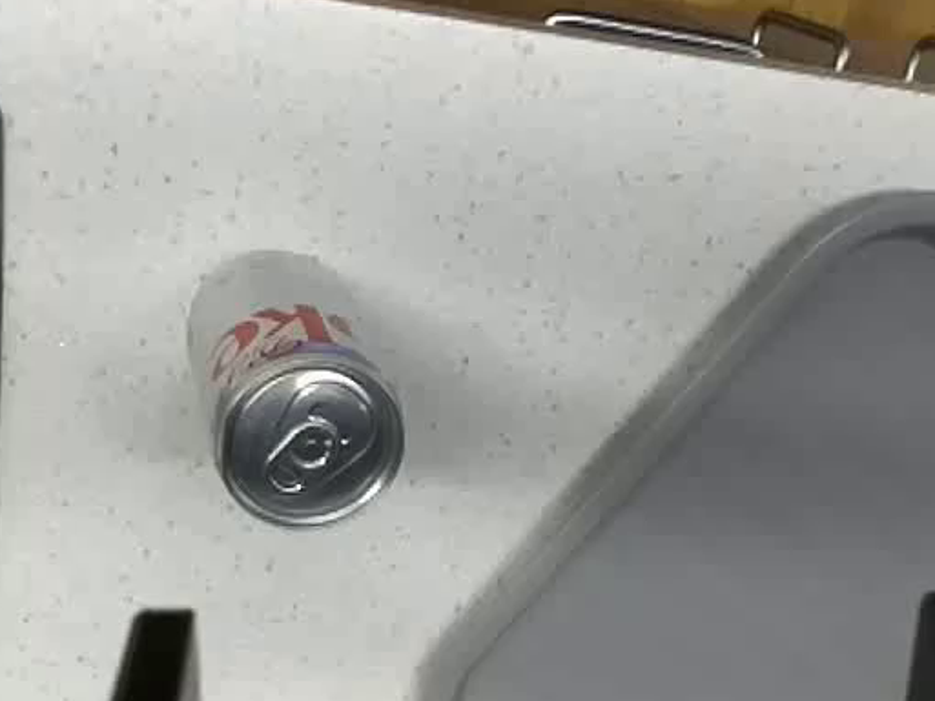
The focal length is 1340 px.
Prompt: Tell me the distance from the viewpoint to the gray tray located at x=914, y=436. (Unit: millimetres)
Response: The camera is 535 mm from the gray tray located at x=914, y=436.

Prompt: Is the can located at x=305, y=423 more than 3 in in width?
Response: No

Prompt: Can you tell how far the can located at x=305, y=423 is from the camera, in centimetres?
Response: Roughly 37.0 cm.

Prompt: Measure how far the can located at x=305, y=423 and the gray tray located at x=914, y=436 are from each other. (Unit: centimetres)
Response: Around 29.5 cm.

